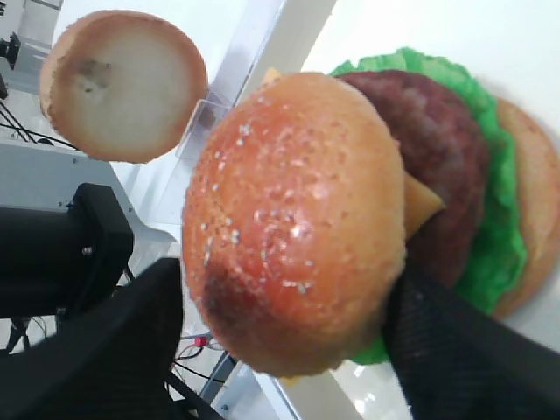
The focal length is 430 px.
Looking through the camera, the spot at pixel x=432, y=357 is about 87 millimeters away.
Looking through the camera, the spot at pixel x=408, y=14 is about 192 millimeters away.
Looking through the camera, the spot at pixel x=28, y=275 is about 358 millimeters away.
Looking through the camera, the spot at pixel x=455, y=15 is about 176 millimeters away.
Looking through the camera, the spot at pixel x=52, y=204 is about 872 millimeters away.
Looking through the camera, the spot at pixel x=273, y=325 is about 102 millimeters away.
